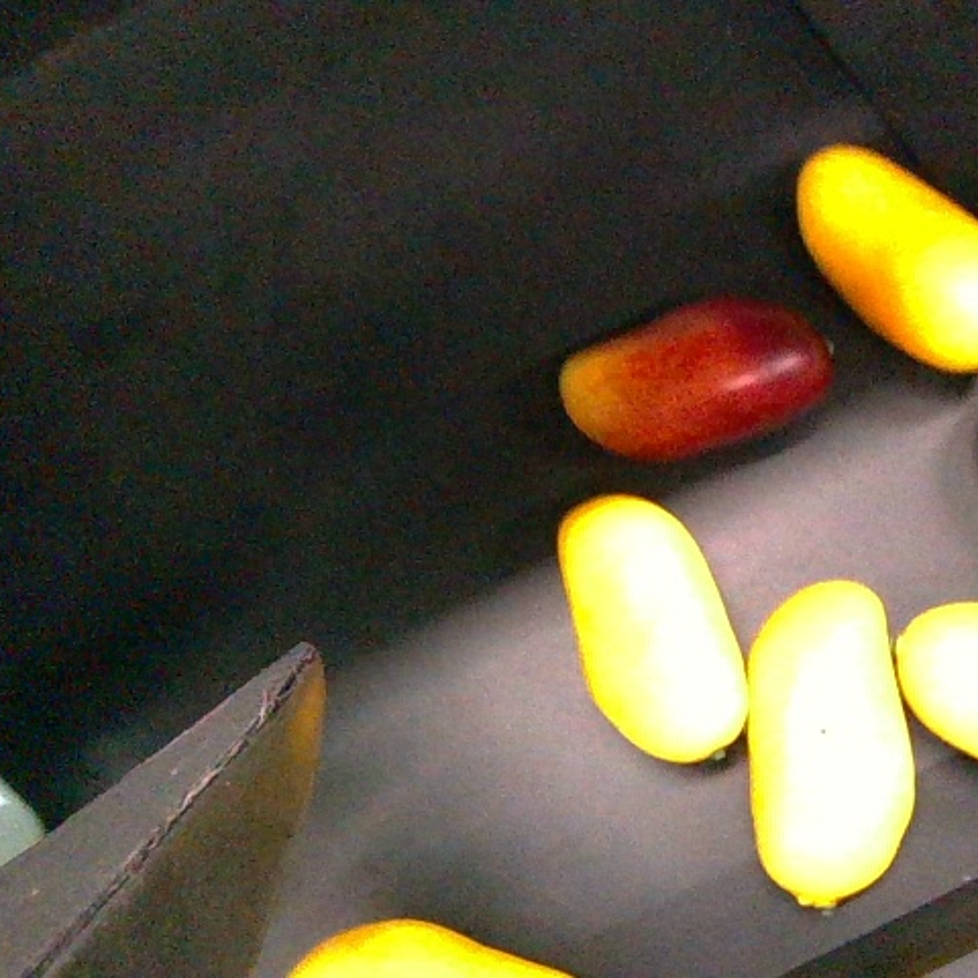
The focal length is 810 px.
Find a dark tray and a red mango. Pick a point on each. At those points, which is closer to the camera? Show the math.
Dark tray: at (306, 306), depth ≈ 44.8 cm
Red mango: at (695, 375), depth ≈ 35.1 cm
Depths: 35.1 < 44.8
Closer: red mango
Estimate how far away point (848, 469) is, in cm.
37.1
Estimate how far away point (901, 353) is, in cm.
38.3
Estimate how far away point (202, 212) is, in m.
0.483
